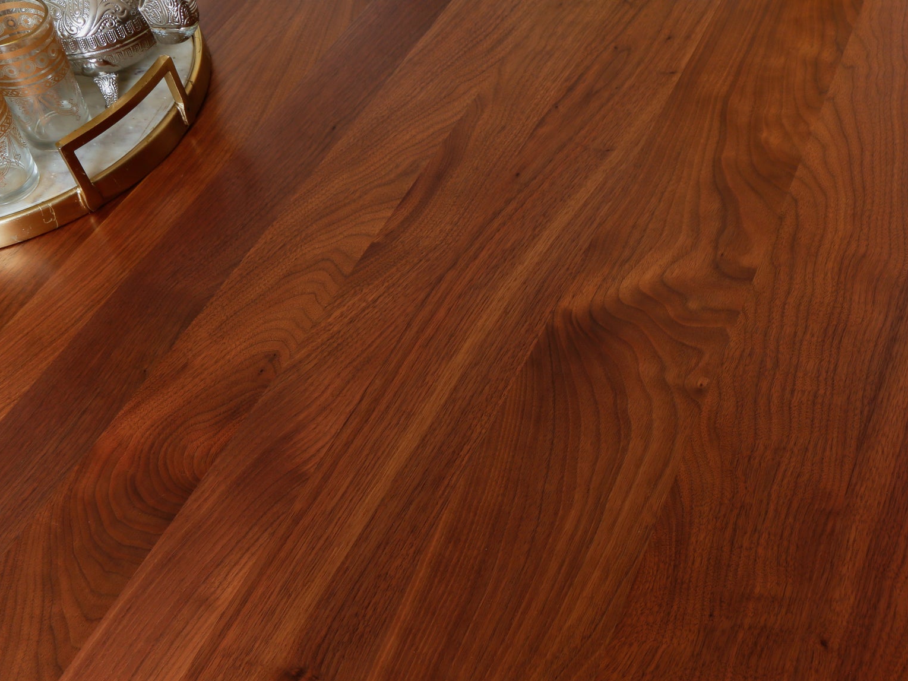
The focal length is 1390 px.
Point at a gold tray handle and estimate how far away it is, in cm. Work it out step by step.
Pixel: (114, 119)
Edges: (71, 174), (174, 63)
Size in pixels = sqrt((174 - 71)^2 + (174 - 63)^2) = 151 px
Physical size: about 8.6 cm
Distance from the camera = focal length * physical size / size in pixels = 1390 * 8.6 / 151 = 79.2 cm
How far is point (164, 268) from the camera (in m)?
0.77
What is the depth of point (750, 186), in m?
0.77
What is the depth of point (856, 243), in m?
0.73
